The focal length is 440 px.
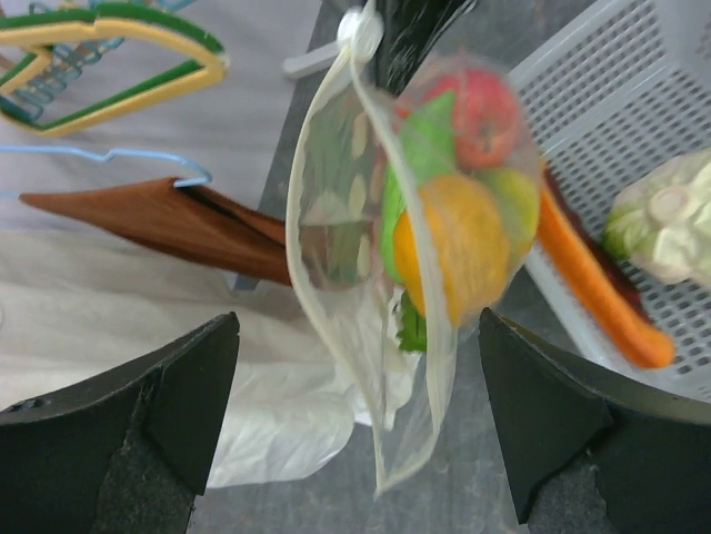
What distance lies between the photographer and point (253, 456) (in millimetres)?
331

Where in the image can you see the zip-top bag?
(333, 234)

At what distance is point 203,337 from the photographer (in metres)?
0.12

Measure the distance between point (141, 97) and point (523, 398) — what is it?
0.36 meters

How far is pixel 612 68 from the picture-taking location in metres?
0.43

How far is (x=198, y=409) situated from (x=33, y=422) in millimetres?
57

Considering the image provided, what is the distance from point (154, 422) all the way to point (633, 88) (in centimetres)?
53.8

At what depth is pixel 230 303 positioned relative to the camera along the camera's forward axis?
23.18 inches

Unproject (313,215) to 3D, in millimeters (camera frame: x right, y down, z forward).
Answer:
(-23, -25, 205)

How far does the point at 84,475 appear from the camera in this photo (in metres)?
0.07

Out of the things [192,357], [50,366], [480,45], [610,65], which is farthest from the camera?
[480,45]

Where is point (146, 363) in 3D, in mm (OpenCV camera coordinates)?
(-49, 21, 97)

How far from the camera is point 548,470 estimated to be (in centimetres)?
9.2

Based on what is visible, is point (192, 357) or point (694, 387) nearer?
point (192, 357)

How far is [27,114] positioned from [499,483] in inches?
26.42

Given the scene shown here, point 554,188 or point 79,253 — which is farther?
point 79,253

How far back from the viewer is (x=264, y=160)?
79.7 centimetres

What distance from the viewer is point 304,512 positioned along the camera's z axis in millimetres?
581
